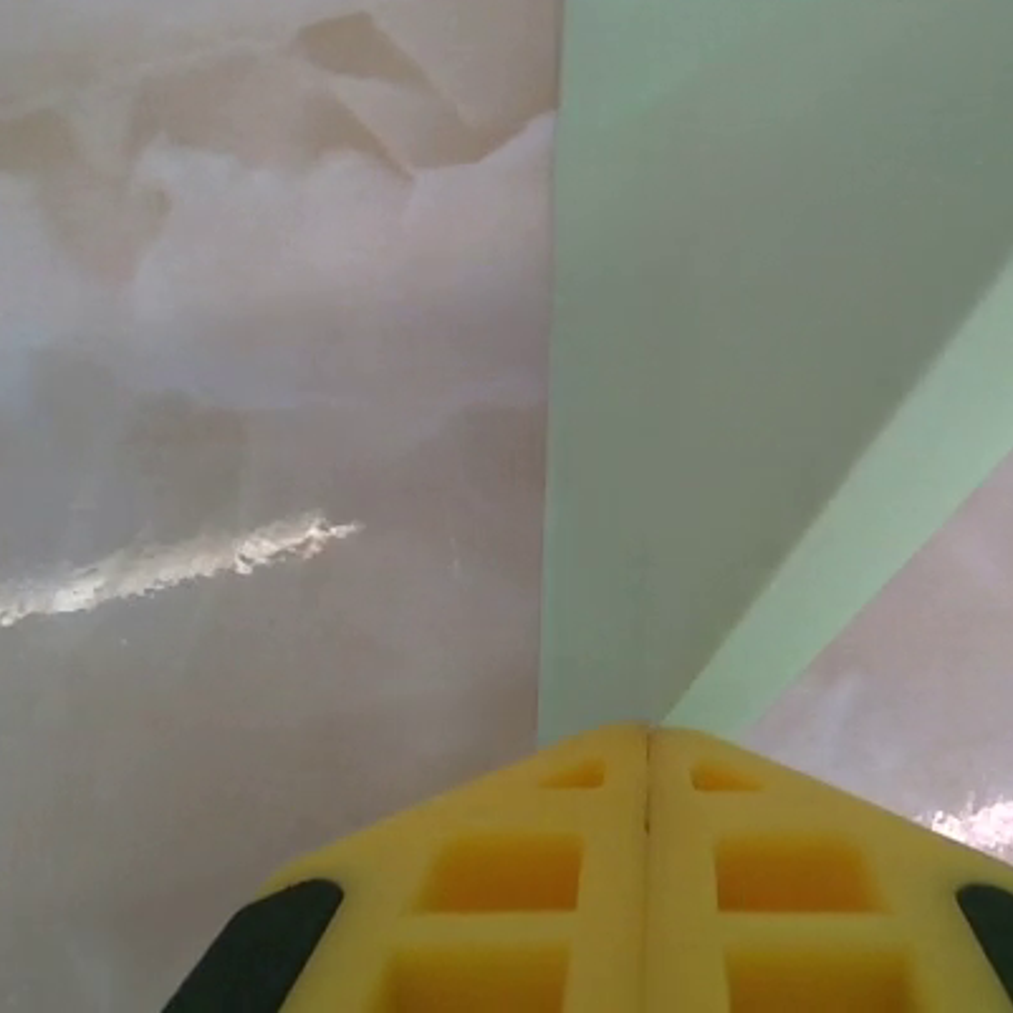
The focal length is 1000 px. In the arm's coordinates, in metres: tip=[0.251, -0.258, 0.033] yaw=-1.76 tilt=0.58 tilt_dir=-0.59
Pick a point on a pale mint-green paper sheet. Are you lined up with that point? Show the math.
Pale mint-green paper sheet: pixel (908, 122)
Going straight down, the gripper lands at: (603, 723)
Offset right in the image ≈ 0.040 m
Offset up in the image ≈ 0.075 m
Image right, in the arm's axes = (cos(yaw), sin(yaw)) = (cos(-1.76), sin(-1.76)) = (-0.188, -0.982)
Image up, in the arm's axes = (-sin(yaw), cos(yaw)) = (0.982, -0.188)
Move = offset right × image right + offset up × image up = 0.040 × (-0.188, -0.982) + 0.075 × (0.982, -0.188) = (0.066, -0.053) m
Goal = tip + move = (0.251, -0.258) + (0.066, -0.053) = (0.317, -0.311) m
Distance to move = √(0.066² + (-0.053)²) = 0.085 m
Lined up (within 0.02 m)? 0.085 ≥ 0.02, so no
